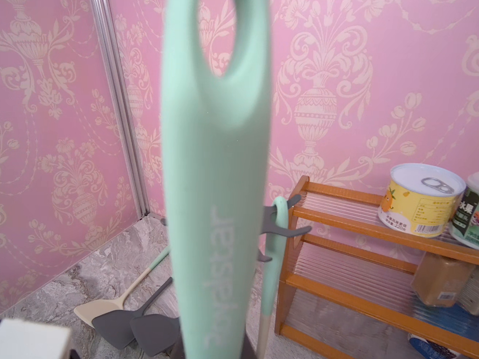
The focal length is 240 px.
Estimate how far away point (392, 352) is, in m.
0.472
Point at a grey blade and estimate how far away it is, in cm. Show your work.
Location: (155, 329)
Endpoints: (150, 314), (166, 348)
Size in pixels = √((166 − 150)² + (348 − 314)²) = 38 px
True size ≈ 8.1 cm
Depth = focal length × true size / size in pixels = 240 × 8.1 / 38 = 51.2 cm
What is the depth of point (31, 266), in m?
0.696
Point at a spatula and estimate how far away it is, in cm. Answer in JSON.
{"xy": [111, 324], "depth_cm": 51.7}
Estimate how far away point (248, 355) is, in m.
0.074
